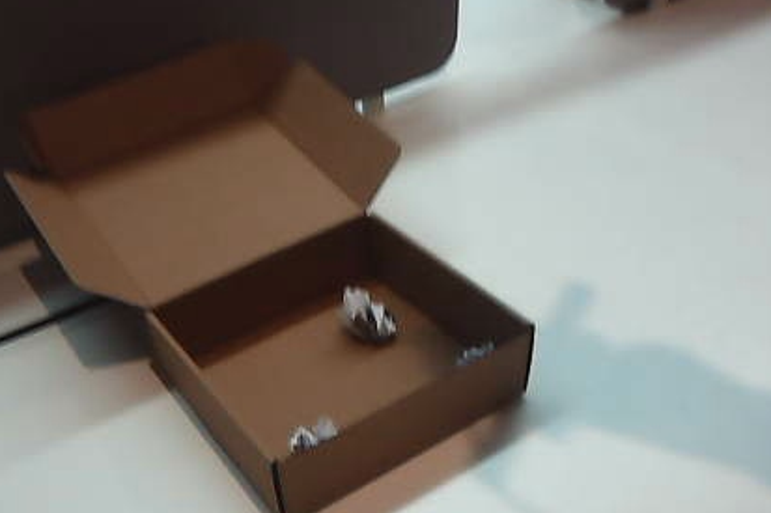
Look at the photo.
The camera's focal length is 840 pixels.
In this picture, how far from the camera is the box? Measure in mm.
Around 704mm
Would you mind estimating how wide the box is? Measure in mm.
Around 240mm
